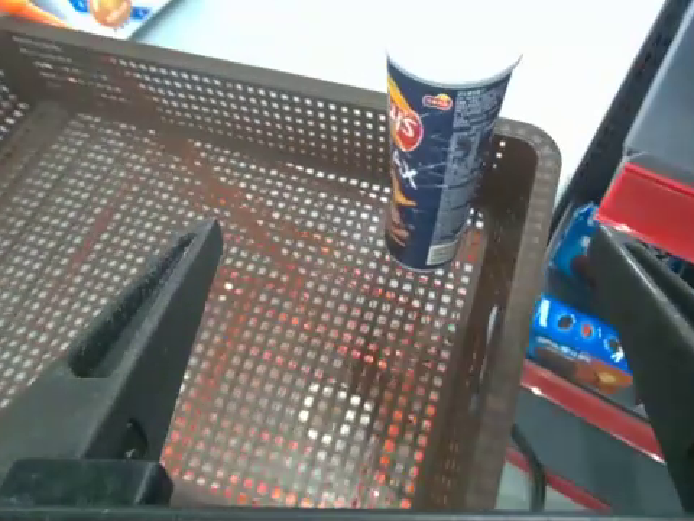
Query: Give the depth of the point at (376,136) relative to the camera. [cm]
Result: 39.6 centimetres.
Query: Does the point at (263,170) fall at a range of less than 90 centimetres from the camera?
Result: Yes.
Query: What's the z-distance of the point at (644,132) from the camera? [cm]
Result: 27.6 centimetres.
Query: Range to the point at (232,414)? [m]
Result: 0.355 metres.
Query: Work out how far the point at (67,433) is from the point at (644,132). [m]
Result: 0.318 metres.
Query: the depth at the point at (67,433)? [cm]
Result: 7.2 centimetres.
